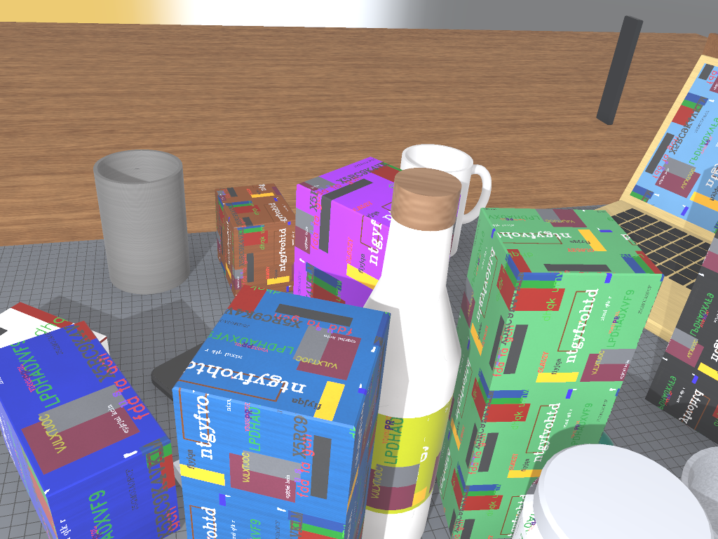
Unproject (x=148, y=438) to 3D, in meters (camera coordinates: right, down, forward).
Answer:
(-0.113, 0.091, 0.349)

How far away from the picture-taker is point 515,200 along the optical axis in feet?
8.47

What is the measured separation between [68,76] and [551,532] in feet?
12.27

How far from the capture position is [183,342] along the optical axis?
53.8 cm

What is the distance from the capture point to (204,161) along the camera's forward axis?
8.742 feet

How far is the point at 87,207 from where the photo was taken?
2260 mm

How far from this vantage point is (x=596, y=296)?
1.005 feet

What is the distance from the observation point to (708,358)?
0.47 m

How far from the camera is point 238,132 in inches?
116.57

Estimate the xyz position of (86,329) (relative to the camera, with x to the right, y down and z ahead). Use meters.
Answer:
(-0.177, 0.039, 0.421)

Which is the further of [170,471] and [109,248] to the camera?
[109,248]

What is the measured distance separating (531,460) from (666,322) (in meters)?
0.30

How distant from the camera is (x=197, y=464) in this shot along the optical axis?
0.26 meters

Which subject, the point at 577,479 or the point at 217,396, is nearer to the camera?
the point at 217,396

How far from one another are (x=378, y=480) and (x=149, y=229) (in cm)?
31.7

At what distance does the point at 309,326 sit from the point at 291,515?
0.08m

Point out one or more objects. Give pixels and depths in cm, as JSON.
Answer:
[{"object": "mug", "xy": [143, 220], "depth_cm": 55.1}, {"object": "box", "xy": [85, 440], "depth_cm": 34.5}]
